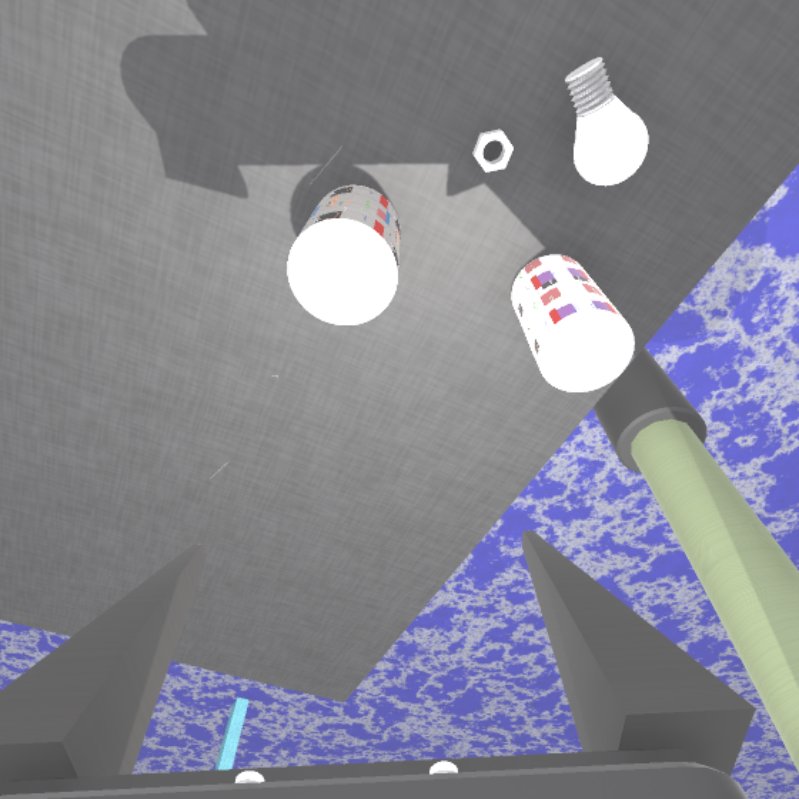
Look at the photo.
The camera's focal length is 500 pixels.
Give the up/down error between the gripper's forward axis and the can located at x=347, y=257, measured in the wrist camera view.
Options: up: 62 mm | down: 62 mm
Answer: up: 62 mm
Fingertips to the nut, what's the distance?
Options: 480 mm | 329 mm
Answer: 329 mm
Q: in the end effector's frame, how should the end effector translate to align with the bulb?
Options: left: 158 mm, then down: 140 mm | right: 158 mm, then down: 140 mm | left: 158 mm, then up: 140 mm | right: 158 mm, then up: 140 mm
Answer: right: 158 mm, then up: 140 mm
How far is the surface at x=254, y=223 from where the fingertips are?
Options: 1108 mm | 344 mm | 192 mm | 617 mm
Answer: 344 mm
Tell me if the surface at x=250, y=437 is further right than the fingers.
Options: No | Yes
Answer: No
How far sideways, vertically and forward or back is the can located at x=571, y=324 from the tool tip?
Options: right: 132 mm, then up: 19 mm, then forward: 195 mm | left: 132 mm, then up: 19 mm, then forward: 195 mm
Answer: right: 132 mm, then up: 19 mm, then forward: 195 mm
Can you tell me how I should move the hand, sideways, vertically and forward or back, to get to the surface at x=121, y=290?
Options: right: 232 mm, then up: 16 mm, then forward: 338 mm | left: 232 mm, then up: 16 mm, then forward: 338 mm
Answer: left: 232 mm, then up: 16 mm, then forward: 338 mm
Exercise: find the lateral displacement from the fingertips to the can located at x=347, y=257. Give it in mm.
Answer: Left: 16 mm
